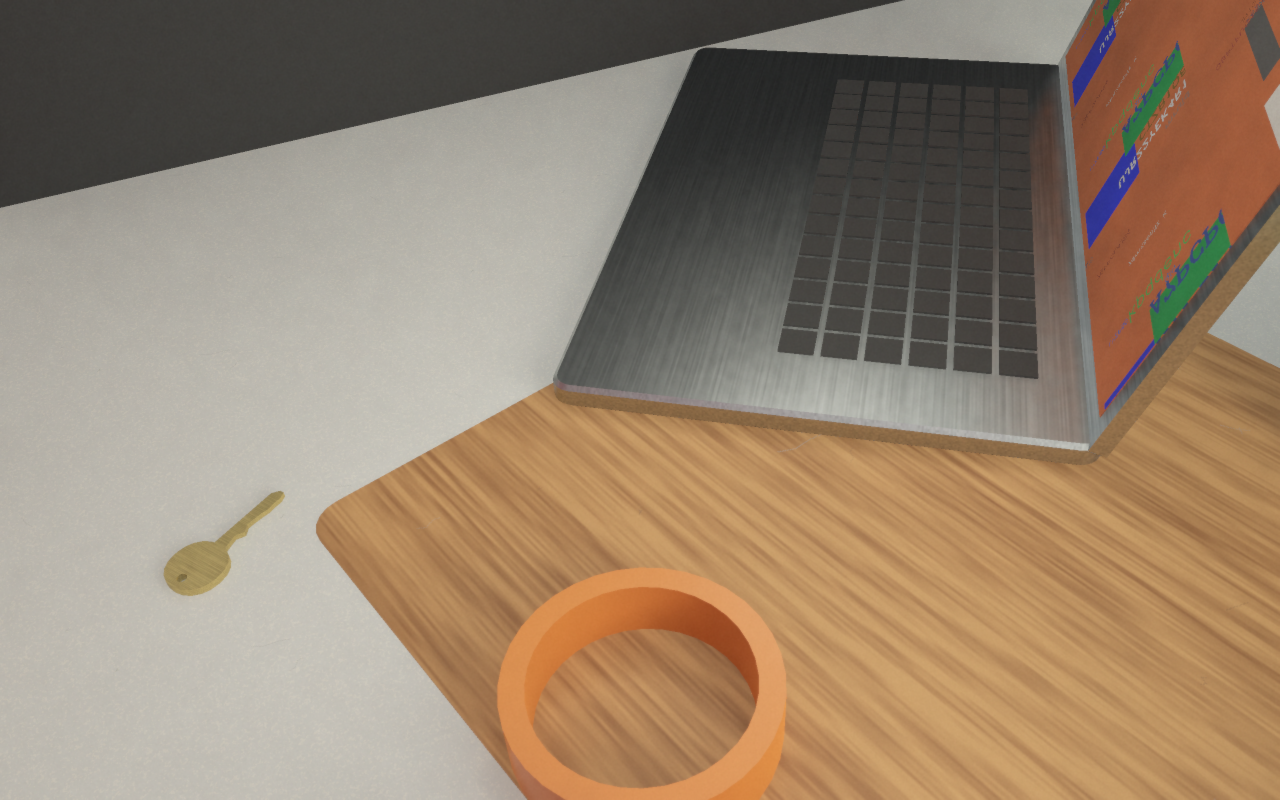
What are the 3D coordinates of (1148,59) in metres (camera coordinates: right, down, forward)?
(0.239, -0.160, 0.534)

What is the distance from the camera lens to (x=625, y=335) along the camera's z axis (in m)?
0.519

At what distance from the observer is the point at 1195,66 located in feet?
1.554

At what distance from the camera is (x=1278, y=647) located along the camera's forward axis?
0.390 m

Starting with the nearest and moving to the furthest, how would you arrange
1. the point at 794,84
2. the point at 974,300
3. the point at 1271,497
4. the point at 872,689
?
the point at 872,689 → the point at 1271,497 → the point at 974,300 → the point at 794,84

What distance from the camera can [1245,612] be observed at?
40.2 cm

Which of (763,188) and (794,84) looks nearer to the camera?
(763,188)

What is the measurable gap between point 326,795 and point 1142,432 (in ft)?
1.138

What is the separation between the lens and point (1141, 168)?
495 millimetres

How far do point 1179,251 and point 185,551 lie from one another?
1.313ft

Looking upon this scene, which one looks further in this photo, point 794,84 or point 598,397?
point 794,84

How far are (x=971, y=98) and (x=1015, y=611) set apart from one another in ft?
1.199

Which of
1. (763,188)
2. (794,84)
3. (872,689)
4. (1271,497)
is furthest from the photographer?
(794,84)

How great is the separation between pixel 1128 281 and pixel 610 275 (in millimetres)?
233

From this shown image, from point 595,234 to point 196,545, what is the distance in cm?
26.1

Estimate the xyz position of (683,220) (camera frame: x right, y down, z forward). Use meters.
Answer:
(0.023, -0.093, 0.587)

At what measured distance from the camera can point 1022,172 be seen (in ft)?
1.974

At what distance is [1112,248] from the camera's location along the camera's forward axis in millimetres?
498

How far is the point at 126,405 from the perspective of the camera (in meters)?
0.520

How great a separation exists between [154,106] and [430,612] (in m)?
0.397

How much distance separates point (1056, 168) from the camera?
1.983ft

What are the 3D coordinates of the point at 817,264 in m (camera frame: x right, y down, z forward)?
(0.086, -0.066, 0.550)
